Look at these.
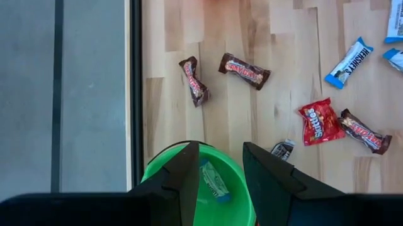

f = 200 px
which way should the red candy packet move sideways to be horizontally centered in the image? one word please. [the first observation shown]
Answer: Left.
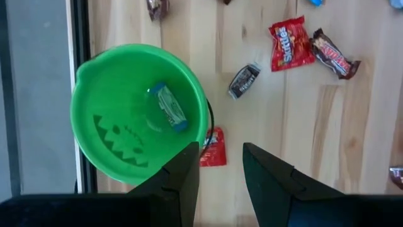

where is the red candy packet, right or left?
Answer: Right.
